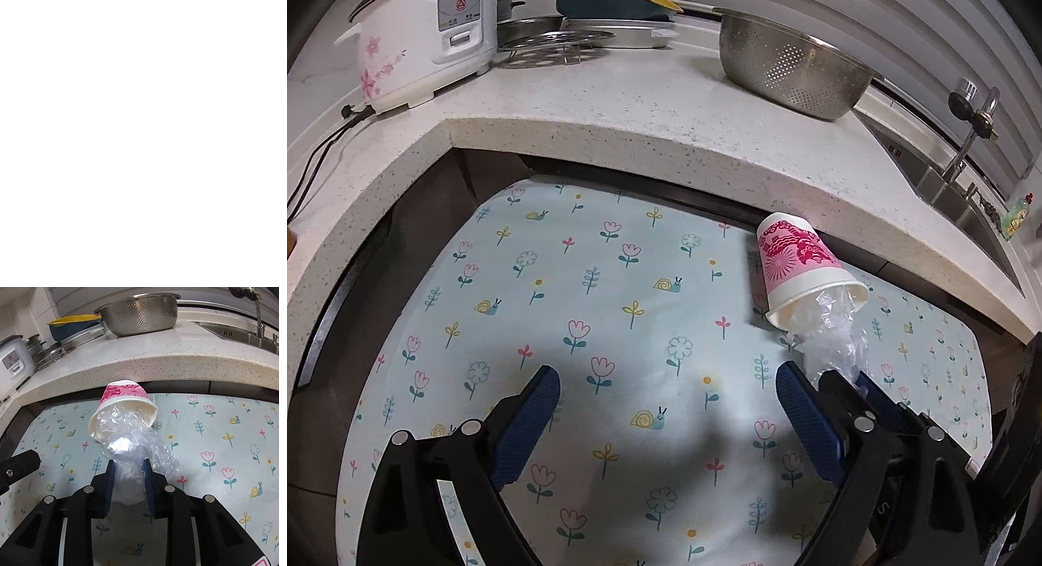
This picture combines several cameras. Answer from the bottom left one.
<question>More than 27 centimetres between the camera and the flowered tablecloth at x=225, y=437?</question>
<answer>nope</answer>
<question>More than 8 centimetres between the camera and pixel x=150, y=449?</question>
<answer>yep</answer>
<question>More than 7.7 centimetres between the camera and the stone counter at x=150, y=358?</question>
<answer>yep</answer>
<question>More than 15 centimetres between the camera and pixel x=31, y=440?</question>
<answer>yep</answer>
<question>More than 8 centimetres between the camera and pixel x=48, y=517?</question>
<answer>nope</answer>
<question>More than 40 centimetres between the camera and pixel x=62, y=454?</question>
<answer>nope</answer>
